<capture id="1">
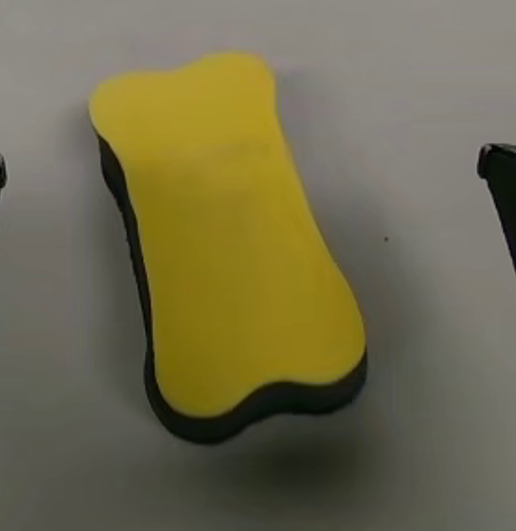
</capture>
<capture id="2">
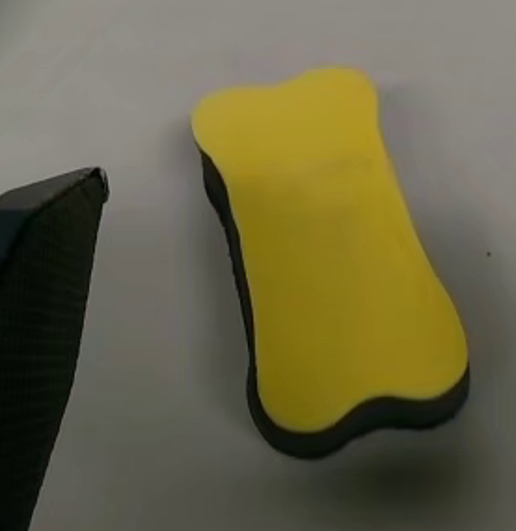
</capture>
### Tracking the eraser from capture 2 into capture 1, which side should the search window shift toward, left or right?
left

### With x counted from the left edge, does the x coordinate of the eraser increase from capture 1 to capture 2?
yes

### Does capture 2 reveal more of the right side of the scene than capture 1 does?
no

